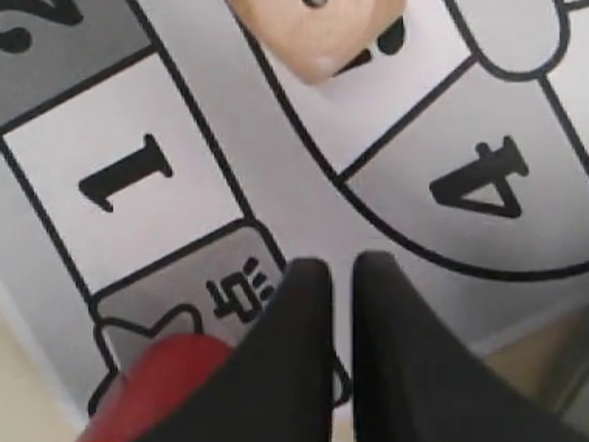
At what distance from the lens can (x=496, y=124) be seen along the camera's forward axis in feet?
0.59

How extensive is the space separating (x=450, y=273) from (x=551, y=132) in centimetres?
4.2

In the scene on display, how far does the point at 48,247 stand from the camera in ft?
0.64

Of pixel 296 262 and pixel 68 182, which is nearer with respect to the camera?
pixel 296 262

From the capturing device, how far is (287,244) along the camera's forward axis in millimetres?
191

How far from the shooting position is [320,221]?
0.619 ft

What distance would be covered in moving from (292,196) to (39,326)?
73 millimetres

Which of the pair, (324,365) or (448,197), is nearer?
(324,365)

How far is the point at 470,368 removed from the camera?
0.273ft

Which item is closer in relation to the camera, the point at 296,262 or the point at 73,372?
the point at 296,262

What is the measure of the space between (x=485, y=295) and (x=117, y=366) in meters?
0.09

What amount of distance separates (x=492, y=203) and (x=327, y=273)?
8.9cm

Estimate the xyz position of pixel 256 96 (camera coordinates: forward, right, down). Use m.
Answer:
(0.183, -0.009, -0.030)

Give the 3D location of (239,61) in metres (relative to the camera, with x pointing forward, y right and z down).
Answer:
(0.181, -0.013, -0.038)

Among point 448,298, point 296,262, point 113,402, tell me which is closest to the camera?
point 296,262

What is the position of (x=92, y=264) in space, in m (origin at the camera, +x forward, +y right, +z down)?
(0.196, -0.051, 0.011)

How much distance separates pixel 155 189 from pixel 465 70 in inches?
3.18

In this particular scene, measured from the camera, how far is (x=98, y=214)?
193 millimetres

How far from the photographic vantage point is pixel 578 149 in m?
0.18

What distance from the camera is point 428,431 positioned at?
70 millimetres

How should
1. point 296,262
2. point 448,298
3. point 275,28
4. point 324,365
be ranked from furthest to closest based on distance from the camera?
point 448,298 > point 275,28 > point 296,262 > point 324,365

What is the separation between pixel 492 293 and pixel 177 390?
3.08 inches

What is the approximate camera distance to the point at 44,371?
203 millimetres
